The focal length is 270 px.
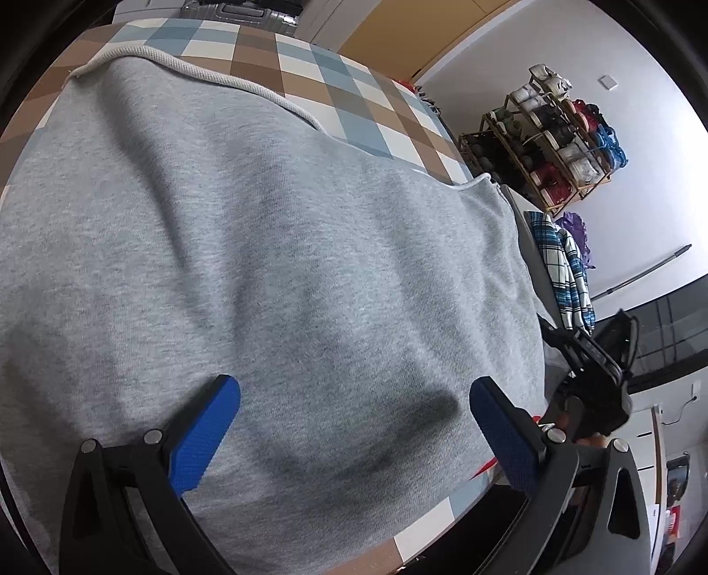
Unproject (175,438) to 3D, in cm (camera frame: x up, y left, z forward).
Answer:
(-4.0, 5.3, 5.8)

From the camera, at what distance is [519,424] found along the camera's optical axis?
72 mm

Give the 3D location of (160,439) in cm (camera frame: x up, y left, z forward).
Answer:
(-4.1, 5.7, 5.6)

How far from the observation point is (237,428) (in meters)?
0.093

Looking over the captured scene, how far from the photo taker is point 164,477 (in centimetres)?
4.3

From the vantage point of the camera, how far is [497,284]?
0.207 meters

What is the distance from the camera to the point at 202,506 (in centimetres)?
7.4

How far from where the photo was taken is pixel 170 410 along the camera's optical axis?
7.8 centimetres

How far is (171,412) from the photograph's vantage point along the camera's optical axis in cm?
7.8

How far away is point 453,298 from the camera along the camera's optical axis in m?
0.163

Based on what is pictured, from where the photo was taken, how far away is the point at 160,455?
0.168ft
